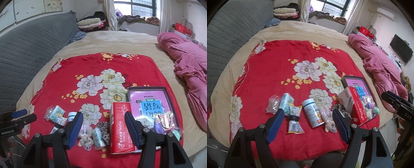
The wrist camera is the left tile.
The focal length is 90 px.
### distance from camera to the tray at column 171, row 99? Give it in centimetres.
~33.1 centimetres

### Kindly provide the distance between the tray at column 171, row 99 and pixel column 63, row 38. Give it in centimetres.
~144.2 centimetres

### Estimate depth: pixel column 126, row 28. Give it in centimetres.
~229.0 centimetres

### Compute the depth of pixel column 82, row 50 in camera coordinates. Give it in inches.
~34.0 inches

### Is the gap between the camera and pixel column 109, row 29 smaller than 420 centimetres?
yes

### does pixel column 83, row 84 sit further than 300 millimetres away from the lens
yes

